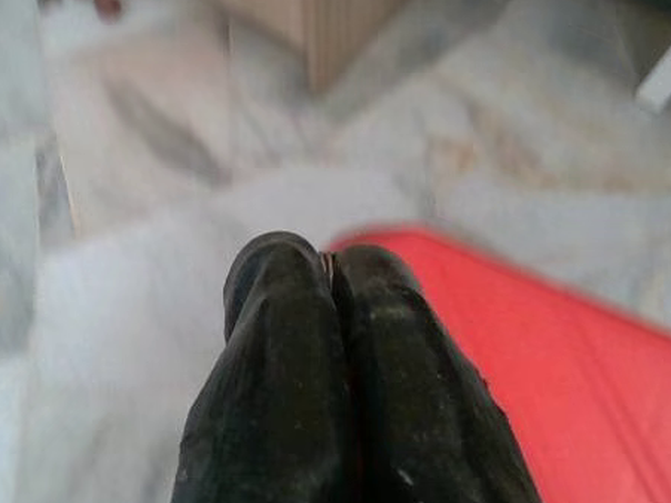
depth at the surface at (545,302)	29.2 cm
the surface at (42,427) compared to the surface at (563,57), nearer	the surface at (42,427)
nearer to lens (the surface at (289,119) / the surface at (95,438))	the surface at (95,438)
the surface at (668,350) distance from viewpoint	28.4 cm
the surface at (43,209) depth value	77.3 cm
